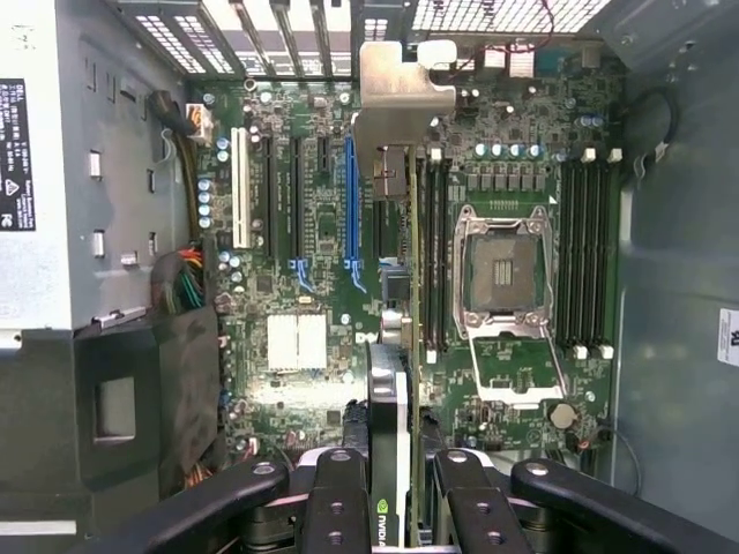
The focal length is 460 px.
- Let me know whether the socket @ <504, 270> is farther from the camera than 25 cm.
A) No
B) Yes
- B
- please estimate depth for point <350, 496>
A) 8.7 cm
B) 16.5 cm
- A
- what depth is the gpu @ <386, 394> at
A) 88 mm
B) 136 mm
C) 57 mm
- B
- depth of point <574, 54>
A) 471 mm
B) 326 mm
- B
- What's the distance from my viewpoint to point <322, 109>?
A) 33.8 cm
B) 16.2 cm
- A
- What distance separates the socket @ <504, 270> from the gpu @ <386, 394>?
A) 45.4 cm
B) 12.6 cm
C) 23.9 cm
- C
